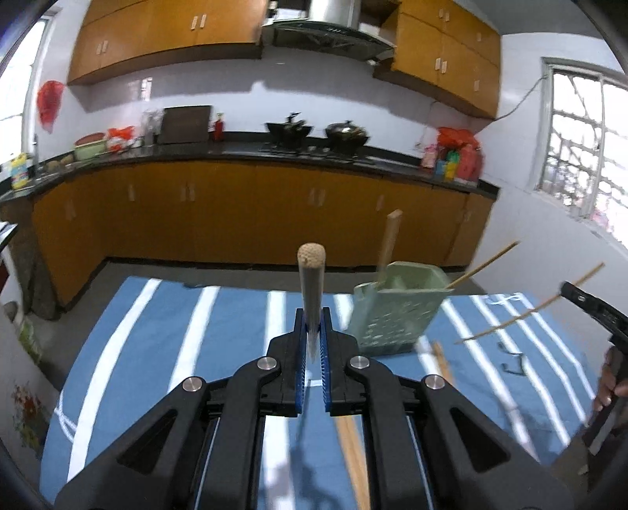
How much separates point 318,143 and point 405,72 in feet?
2.882

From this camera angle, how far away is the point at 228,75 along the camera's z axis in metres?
1.366

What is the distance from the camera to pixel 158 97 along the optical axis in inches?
51.77

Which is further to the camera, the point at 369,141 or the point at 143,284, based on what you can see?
the point at 369,141

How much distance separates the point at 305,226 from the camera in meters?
1.490

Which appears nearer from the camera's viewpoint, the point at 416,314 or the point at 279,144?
the point at 416,314

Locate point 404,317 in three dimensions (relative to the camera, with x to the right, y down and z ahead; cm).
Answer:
(13.2, 9.1, 32.3)

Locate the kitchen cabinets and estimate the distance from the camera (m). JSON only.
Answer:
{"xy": [220, 220], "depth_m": 1.366}

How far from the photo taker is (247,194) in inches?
51.98

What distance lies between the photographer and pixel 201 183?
122.8cm

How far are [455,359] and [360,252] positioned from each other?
1.309m

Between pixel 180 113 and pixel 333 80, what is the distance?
1.196m

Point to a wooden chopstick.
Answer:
(311,286)

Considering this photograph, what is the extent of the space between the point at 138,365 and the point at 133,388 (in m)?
0.042

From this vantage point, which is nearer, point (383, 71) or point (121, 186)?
point (121, 186)

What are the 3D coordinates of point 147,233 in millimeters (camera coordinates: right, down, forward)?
(-1076, -136, 1306)

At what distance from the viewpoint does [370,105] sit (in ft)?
5.423

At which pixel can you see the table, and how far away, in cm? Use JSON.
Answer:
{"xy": [165, 337], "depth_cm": 31.8}

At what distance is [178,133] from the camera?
1.463m

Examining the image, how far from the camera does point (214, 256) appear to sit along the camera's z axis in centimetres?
148.9

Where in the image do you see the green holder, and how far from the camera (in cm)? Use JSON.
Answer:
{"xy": [394, 308], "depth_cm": 30.6}
